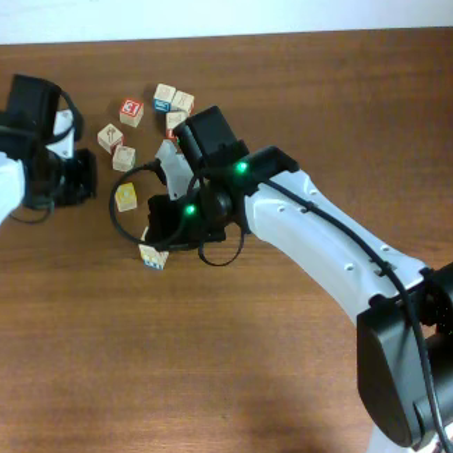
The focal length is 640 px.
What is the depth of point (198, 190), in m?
0.745
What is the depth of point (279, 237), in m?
0.592
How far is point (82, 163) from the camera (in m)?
0.807
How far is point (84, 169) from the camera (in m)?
0.805
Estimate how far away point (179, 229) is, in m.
0.771
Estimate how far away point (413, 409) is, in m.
0.471
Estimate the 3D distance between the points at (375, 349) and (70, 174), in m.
0.448
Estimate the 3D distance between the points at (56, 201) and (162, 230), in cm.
14.9
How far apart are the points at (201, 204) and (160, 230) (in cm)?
6.0
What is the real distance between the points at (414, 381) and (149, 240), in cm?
44.1
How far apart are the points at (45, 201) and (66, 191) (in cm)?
3.7
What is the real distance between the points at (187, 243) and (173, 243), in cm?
2.1
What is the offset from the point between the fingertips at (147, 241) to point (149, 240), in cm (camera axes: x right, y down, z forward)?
0.4, -0.2, -1.5
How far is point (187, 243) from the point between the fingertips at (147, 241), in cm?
10.5
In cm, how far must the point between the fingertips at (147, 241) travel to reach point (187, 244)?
10.5
